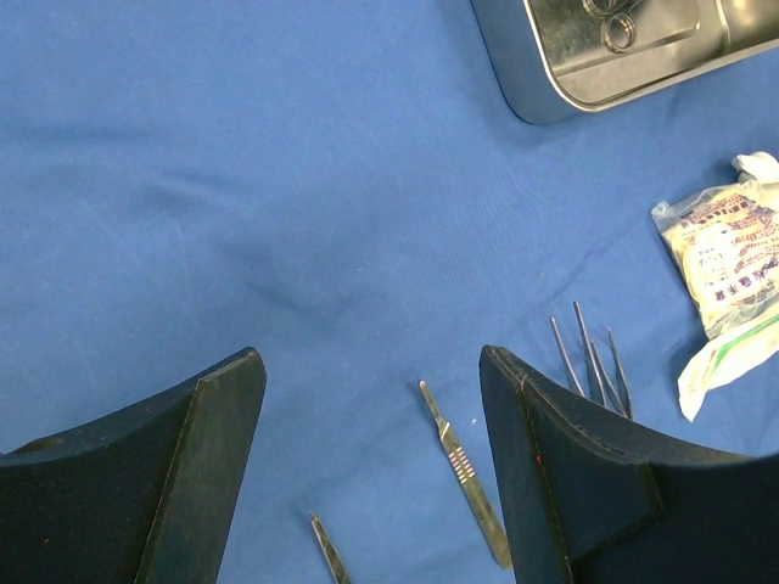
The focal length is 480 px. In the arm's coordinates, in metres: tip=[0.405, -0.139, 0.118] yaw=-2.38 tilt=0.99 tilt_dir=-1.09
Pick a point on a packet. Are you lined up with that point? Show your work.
Packet: pixel (721, 231)
Spot straight below the gripper: (305, 346)
Error right in the picture ≈ 0.266 m
Error up in the picture ≈ 0.071 m
Picture right, in the arm's axes = (cos(yaw), sin(yaw)) = (cos(-2.38), sin(-2.38)) = (-0.724, -0.690)
Picture up, in the arm's axes = (-sin(yaw), cos(yaw)) = (0.690, -0.724)
Move = error right × picture right + error up × picture up = 0.266 × (-0.724, -0.690) + 0.071 × (0.690, -0.724) = (-0.144, -0.235) m
New position = tip + move = (0.405, -0.139) + (-0.144, -0.235) = (0.261, -0.374) m
Distance to move = √((-0.144)² + (-0.235)²) = 0.276 m
Lined up (within 0.02 m)? 0.276 ≥ 0.02, so no
